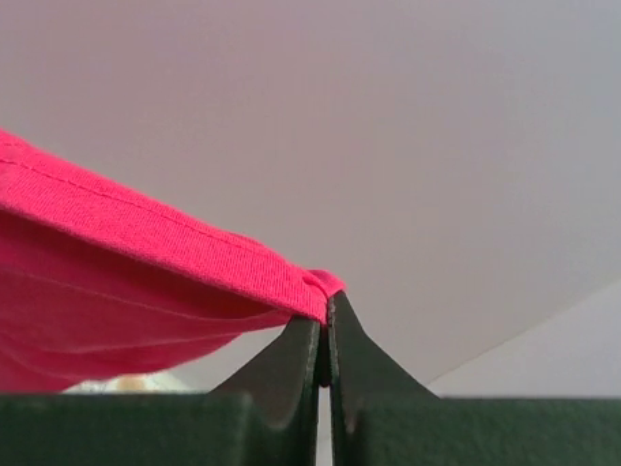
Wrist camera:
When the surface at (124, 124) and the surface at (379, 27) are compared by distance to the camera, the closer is the surface at (379, 27).
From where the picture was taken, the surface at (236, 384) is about 8.5cm away.
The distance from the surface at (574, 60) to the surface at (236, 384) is 49.6cm.
